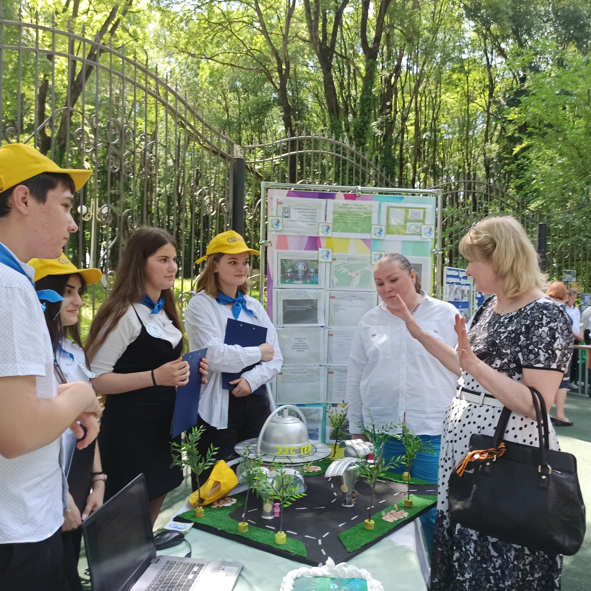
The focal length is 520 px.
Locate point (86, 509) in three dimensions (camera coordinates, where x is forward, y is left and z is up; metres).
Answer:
(1.88, 0.76, -0.77)

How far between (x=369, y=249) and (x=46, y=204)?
108 inches

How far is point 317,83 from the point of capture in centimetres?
1411

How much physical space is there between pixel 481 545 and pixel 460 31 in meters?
14.9

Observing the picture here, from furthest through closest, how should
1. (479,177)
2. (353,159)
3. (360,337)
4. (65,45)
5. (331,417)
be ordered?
1. (479,177)
2. (65,45)
3. (353,159)
4. (360,337)
5. (331,417)

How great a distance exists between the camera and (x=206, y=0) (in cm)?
1220

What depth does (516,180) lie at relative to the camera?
11.9 metres

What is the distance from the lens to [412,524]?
184 centimetres

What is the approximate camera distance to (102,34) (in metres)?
8.66

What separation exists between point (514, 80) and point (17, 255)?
16.2 m

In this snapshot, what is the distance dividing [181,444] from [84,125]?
2054mm

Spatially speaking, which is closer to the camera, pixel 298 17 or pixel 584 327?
pixel 584 327

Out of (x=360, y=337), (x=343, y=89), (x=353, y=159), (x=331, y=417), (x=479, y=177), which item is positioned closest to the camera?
(x=331, y=417)

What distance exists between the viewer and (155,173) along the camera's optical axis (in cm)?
346

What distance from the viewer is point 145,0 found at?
11.7 metres

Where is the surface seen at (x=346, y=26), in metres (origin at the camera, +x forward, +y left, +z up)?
(13.22, -1.30, 6.85)

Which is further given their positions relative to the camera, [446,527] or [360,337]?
[360,337]

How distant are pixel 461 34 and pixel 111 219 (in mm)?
13774

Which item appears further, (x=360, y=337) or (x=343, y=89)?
(x=343, y=89)

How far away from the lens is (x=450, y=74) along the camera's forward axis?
14.1m

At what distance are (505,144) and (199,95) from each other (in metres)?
8.33

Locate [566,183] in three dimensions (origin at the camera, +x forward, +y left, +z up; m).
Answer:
(10.01, -5.20, 2.14)

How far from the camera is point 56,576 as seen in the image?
4.13 feet
